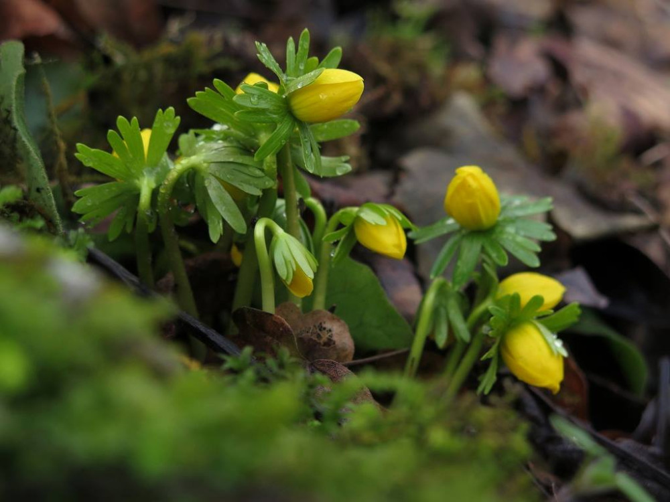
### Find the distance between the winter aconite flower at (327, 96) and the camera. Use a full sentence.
The camera sees the winter aconite flower at (327, 96) at a depth of 9.4 inches.

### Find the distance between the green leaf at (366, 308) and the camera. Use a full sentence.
The camera sees the green leaf at (366, 308) at a depth of 11.2 inches.

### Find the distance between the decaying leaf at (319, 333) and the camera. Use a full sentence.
The camera sees the decaying leaf at (319, 333) at a depth of 10.2 inches.

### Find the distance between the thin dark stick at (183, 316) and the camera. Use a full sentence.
The camera sees the thin dark stick at (183, 316) at a depth of 9.5 inches.

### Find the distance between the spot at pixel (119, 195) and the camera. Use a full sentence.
The camera sees the spot at pixel (119, 195) at a depth of 9.9 inches.

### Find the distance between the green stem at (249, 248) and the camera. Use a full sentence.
The camera sees the green stem at (249, 248) at a depth of 10.2 inches.

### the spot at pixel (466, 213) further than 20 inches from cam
No

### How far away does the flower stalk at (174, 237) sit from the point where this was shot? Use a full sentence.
The flower stalk at (174, 237) lies at roughly 10.2 inches from the camera.

